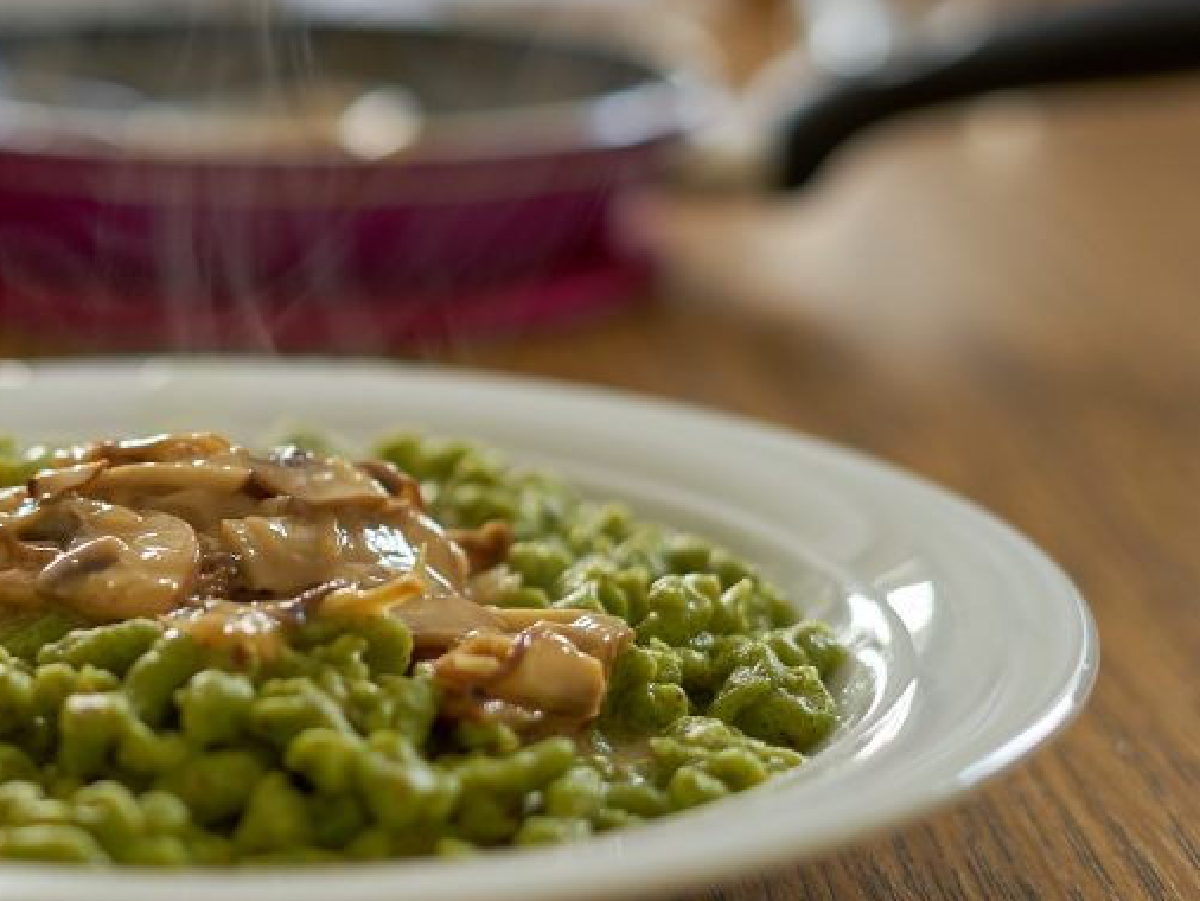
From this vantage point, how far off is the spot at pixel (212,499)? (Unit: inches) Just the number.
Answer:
23.8
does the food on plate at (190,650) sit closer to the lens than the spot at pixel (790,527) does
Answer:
yes
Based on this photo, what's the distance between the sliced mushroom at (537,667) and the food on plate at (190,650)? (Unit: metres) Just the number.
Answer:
0.055
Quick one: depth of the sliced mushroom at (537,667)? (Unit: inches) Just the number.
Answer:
22.2
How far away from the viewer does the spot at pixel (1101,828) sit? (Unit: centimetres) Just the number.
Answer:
62.0
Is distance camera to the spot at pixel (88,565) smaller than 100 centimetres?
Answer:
yes
